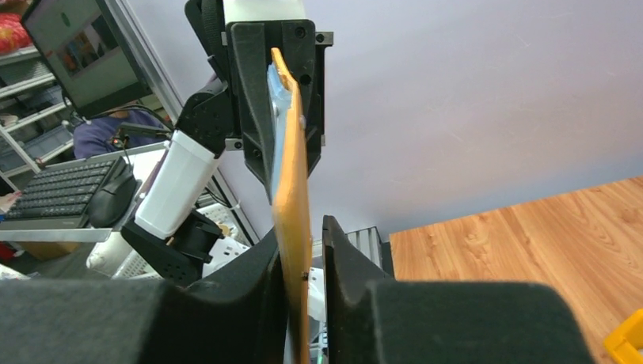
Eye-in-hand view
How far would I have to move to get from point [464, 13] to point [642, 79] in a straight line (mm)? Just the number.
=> 358
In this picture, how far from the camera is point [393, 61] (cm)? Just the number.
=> 63.1
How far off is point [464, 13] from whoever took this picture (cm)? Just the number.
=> 58.4
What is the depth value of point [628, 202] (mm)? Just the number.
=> 627
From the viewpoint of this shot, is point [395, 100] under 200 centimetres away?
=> Yes
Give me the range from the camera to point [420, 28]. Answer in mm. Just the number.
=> 600
